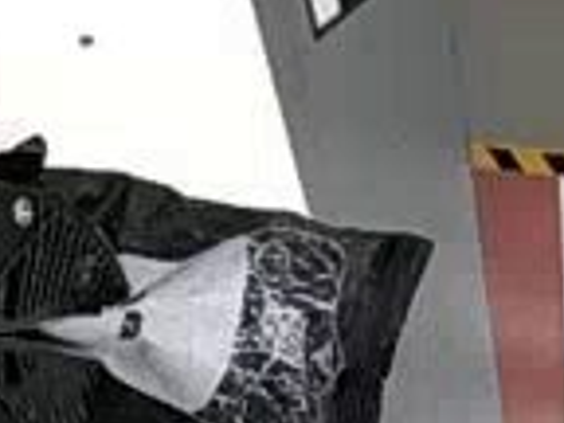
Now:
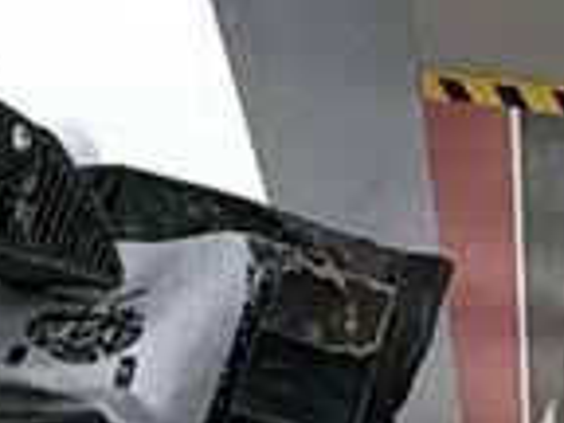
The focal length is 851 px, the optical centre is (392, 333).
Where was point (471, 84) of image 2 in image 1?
[521, 153]
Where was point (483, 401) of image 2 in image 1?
out of view
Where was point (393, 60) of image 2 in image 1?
[444, 131]
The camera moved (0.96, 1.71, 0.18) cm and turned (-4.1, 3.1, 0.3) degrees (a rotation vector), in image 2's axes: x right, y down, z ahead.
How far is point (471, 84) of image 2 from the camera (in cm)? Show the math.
Same point in image 1: (521, 153)
Lens distortion: small
Without the rotation = (521, 153) rotated by (4.1, -3.1, -0.3) degrees = (475, 89)
Shift in y = 89 - 84 = 5 px, too small to triangulate
Depth ≈ 264.3 cm
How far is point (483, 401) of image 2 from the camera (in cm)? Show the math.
Same point in image 1: out of view, so can't triangulate
Depth ≈ 422.8 cm
